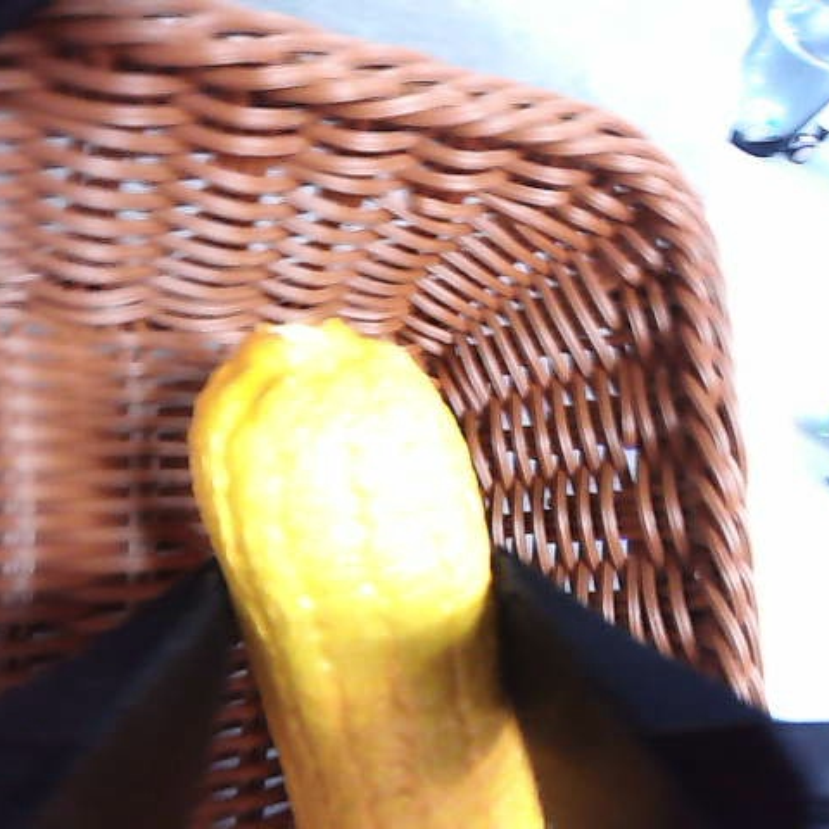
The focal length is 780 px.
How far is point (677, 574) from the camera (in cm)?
19.7
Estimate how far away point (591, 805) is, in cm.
11.4
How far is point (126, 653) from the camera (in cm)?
11.3
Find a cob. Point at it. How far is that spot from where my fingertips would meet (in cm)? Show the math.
Where the fingertips would meet: pixel (363, 574), depth: about 13.3 cm
Cob: pixel (351, 553), depth: about 13.1 cm
Ahead = object depth - fingertip depth = 13.1 - 13.3 = -0.2 cm
Right of the fingertips: about -0.2 cm
Down from the fingertips: about -0.4 cm
Straight-line distance = sqrt(ahead^2 + right^2 + down^2) = sqrt((-0.2)^2 + (-0.2)^2 + (-0.4)^2) = 0.5 cm
